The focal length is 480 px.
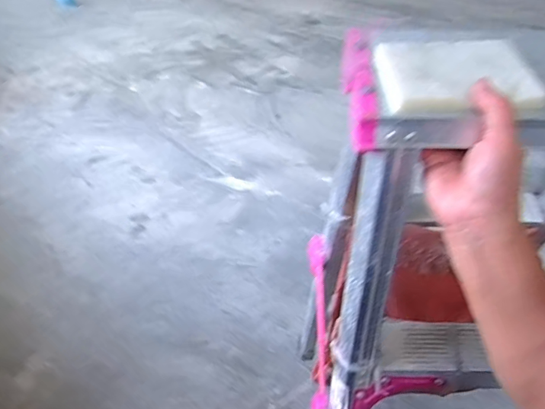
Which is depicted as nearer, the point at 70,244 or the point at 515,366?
the point at 515,366

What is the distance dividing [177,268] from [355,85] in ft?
5.860

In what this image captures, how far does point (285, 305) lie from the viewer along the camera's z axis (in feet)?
6.225

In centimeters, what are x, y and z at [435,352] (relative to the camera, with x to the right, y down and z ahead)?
(18.7, 16.9, 52.5)

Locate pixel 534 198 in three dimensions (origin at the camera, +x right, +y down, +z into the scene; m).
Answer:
(0.388, -0.008, 0.683)

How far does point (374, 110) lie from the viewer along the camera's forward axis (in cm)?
37.7

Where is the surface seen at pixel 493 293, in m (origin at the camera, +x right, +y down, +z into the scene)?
(0.175, 0.070, 0.362)

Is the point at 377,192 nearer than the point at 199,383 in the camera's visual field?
Yes

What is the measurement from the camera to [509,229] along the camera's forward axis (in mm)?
351

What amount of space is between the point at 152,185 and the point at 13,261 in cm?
80.4

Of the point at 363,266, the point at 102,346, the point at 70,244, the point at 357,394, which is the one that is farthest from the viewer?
the point at 70,244

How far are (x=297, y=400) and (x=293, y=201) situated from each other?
3.653 feet

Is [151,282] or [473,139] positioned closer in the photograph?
[473,139]

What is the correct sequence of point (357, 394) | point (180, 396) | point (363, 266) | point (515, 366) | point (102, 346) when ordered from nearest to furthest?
point (515, 366) → point (363, 266) → point (357, 394) → point (180, 396) → point (102, 346)

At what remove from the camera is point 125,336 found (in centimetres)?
180.7

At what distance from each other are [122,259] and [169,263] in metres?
0.218

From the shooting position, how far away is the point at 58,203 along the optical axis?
258.8cm

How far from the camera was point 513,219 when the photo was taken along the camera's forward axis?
349 millimetres

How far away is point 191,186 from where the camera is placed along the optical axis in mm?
2672

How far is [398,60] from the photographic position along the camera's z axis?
416 millimetres

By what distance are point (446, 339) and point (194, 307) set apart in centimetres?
148.2

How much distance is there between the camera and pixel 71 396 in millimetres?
1597

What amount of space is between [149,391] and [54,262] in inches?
34.27
